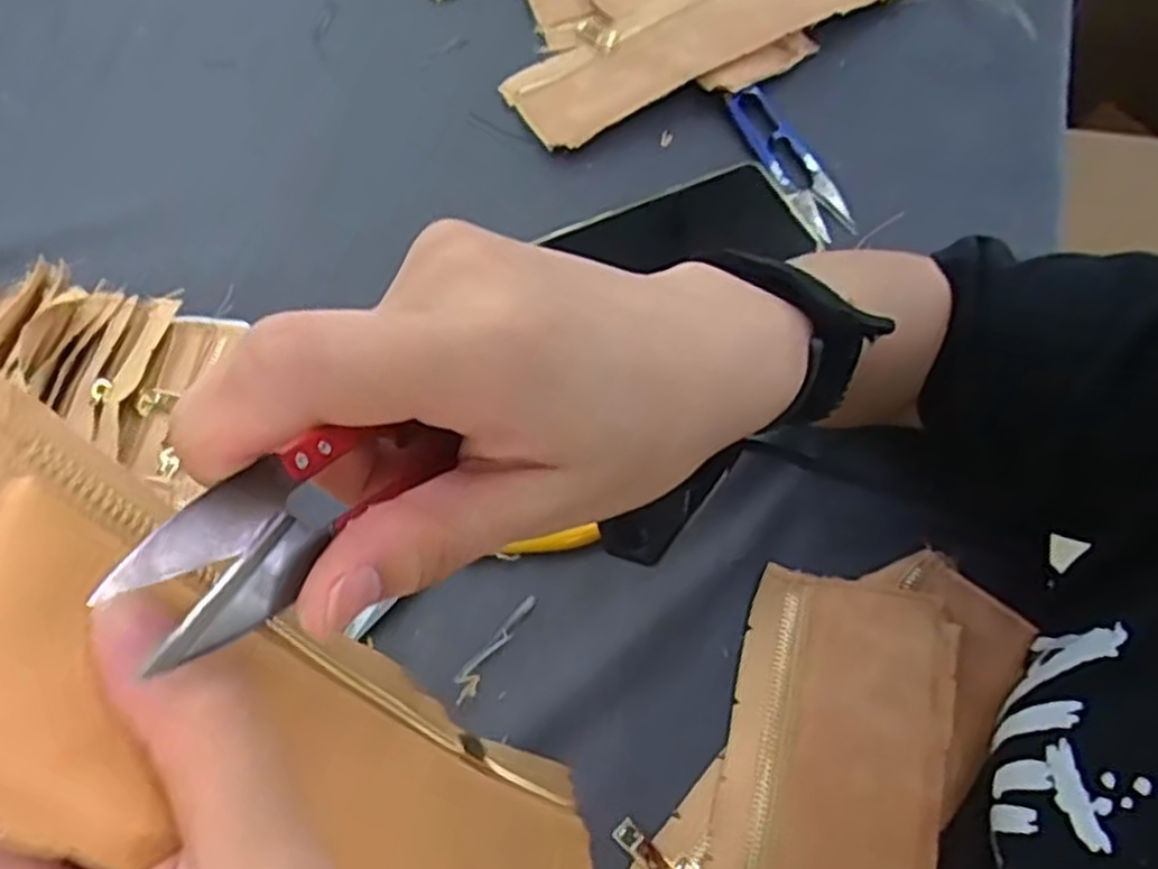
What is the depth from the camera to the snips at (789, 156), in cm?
47.8
